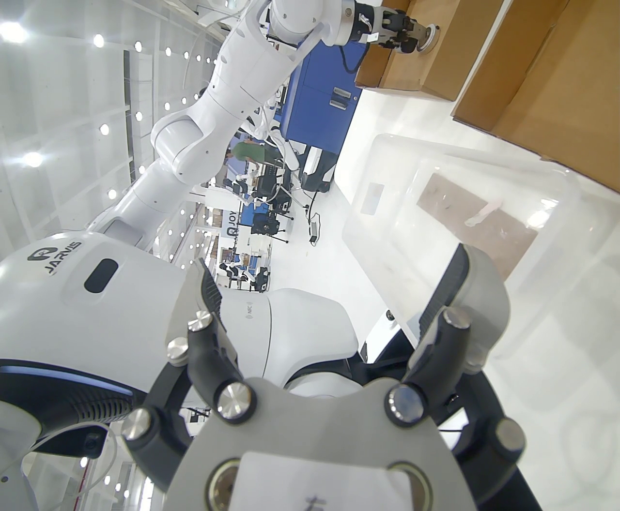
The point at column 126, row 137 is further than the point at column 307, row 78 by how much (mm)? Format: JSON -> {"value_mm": 2831}
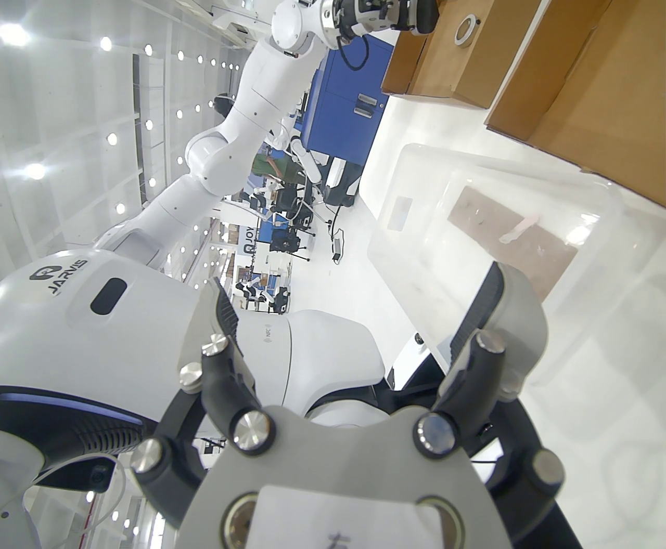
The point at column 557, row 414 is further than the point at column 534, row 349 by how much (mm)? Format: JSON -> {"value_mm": 153}
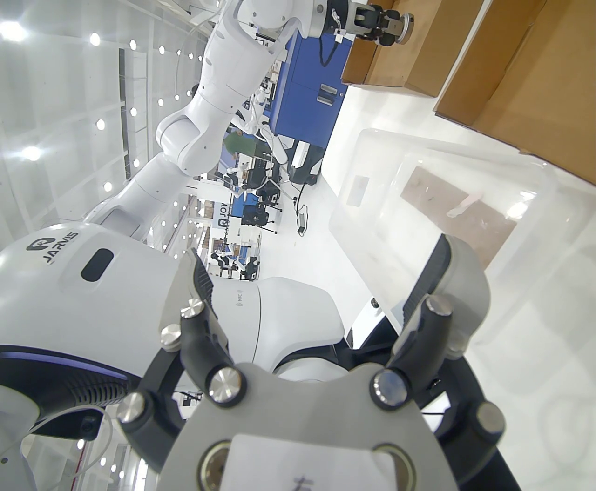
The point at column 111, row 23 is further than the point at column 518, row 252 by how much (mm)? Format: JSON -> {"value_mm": 2927}
